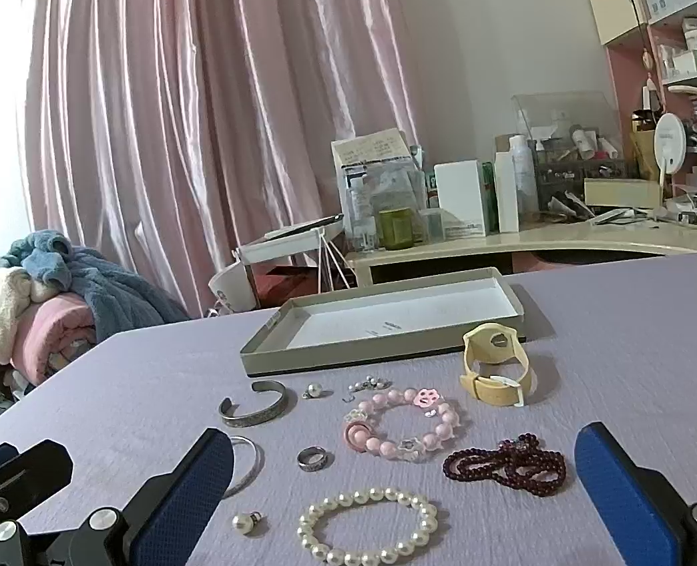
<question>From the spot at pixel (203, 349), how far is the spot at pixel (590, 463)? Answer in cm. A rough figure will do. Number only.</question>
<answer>54</answer>
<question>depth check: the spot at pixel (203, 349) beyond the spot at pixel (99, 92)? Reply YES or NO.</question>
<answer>NO</answer>
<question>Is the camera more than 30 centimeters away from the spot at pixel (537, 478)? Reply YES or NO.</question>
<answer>NO</answer>
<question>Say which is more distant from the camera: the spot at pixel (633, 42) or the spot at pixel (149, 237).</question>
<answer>spot at pixel (149, 237)</answer>
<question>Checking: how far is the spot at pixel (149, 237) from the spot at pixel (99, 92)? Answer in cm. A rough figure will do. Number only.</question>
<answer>64</answer>
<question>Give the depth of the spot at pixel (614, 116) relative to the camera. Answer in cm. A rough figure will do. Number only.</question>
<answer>105</answer>
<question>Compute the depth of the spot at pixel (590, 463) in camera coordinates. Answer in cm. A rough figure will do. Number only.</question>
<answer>9</answer>
